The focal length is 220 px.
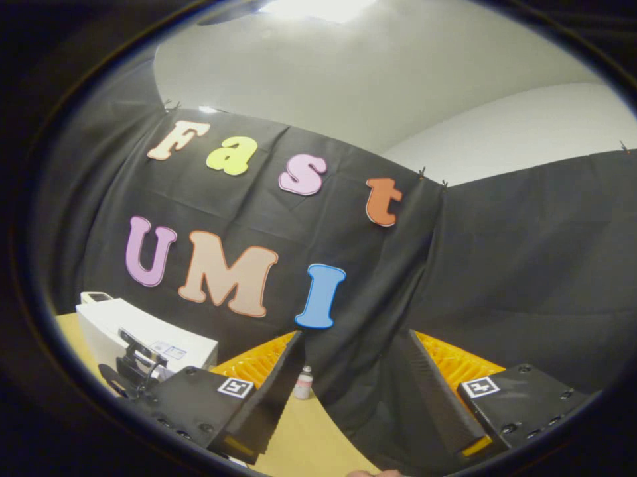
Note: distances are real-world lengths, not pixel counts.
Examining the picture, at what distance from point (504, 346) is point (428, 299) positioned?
18.40 inches

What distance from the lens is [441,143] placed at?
1434 millimetres

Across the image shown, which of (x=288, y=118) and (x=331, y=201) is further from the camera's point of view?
(x=288, y=118)

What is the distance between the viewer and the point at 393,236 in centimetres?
100.8

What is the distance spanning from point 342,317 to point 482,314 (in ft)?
1.97

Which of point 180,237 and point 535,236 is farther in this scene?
point 180,237

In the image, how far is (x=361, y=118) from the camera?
6.244 feet

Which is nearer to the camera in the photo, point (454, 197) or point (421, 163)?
point (454, 197)

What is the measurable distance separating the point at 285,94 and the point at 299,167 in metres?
1.43

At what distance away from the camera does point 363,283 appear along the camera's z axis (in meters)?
0.95

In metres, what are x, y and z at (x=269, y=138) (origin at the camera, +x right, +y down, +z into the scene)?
(-0.267, -0.555, 0.940)

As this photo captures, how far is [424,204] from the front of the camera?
1.05 meters

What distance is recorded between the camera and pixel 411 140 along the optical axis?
196.2 centimetres

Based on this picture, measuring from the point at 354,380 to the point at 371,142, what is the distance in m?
2.69

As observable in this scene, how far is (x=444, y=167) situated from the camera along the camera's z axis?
1.29m

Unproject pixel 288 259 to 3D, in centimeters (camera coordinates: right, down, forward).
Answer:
(-12.8, 9.8, 88.7)

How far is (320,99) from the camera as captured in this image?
1688 mm

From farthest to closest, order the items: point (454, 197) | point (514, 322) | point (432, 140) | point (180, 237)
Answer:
point (432, 140), point (454, 197), point (180, 237), point (514, 322)

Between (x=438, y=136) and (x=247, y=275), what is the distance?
1.95m

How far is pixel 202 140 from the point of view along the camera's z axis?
848 mm

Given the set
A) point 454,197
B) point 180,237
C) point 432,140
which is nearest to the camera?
point 180,237

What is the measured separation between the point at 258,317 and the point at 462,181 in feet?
4.69

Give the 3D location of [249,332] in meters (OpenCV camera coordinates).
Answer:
(-0.313, 0.449, 0.803)
